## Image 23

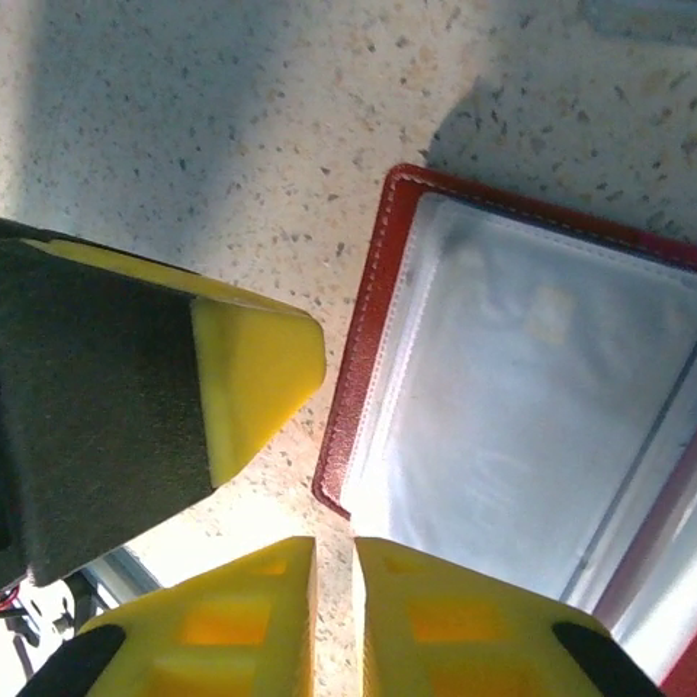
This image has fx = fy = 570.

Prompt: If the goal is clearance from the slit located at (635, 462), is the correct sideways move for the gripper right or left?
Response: left

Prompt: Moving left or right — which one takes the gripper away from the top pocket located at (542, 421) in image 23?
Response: left

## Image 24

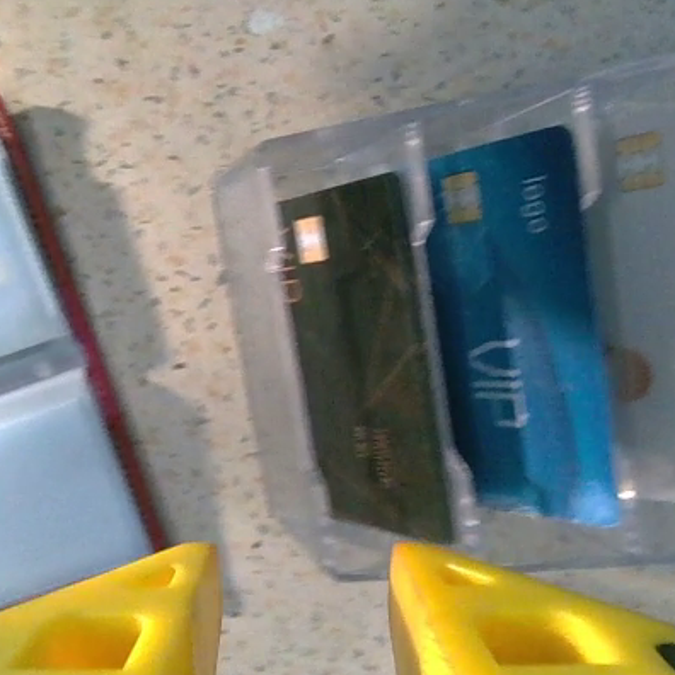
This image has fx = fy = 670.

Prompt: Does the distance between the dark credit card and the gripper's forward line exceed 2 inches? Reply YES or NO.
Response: NO.

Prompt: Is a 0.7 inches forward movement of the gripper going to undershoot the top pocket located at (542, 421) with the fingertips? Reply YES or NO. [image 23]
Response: YES.

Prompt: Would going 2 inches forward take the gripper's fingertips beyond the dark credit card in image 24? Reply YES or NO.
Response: NO.

